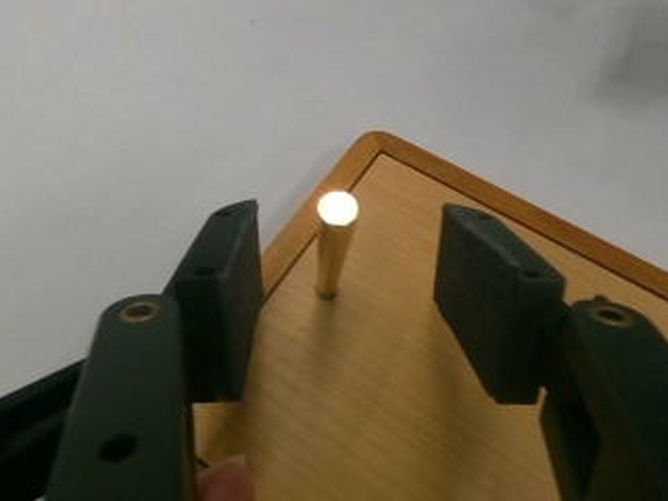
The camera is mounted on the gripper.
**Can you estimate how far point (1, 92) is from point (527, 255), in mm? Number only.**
198

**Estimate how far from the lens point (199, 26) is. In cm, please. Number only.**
20

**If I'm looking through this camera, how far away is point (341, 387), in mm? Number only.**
111

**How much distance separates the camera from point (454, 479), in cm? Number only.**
10

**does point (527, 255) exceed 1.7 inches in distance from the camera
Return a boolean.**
true

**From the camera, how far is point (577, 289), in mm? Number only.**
131

